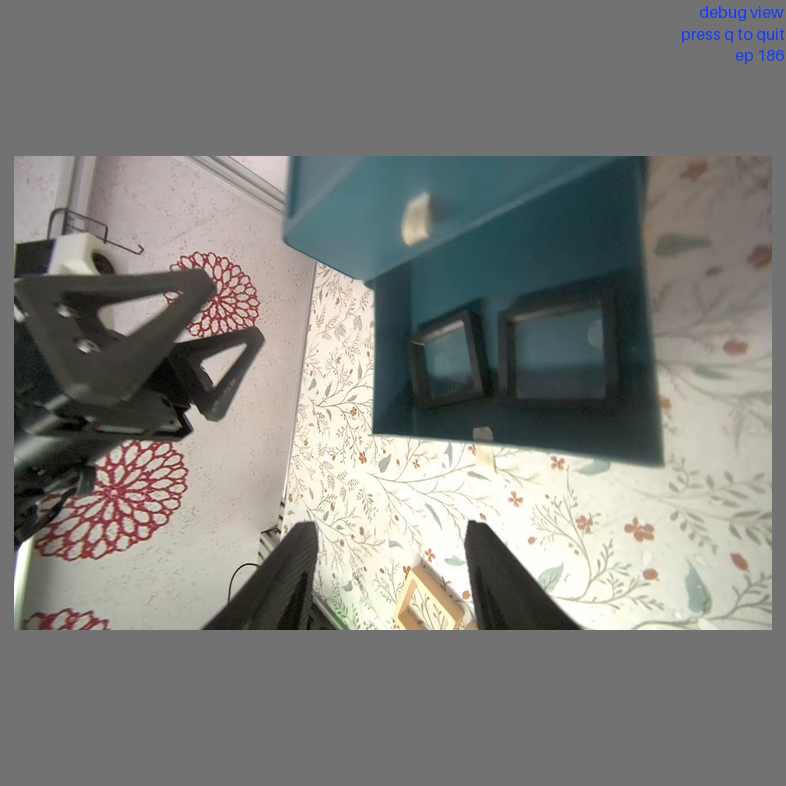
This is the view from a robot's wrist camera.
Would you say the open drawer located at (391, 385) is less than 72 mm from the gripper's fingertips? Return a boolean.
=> false
